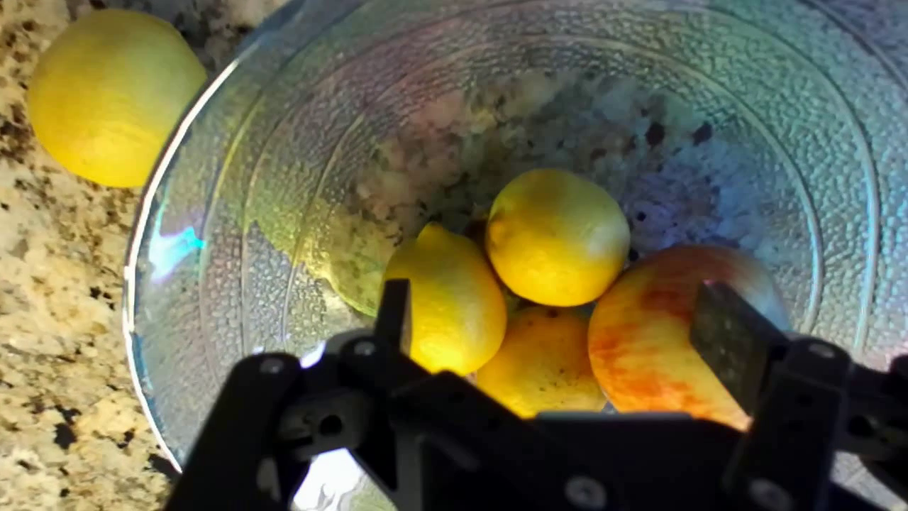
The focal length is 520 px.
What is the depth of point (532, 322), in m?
0.24
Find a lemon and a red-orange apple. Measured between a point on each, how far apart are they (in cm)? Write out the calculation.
Lemon: pixel (556, 231), depth ≈ 20.2 cm
Red-orange apple: pixel (654, 375), depth ≈ 18.8 cm
Gap across the image ≈ 6.2 cm
Depth gap = 20.2 - 18.8 = 1.4 cm
Distance = √(gap across the image² + depth gap²) = √(6.2² + 1.4²) = 6.4 cm
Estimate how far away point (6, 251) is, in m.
0.27
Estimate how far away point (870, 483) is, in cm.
21.5
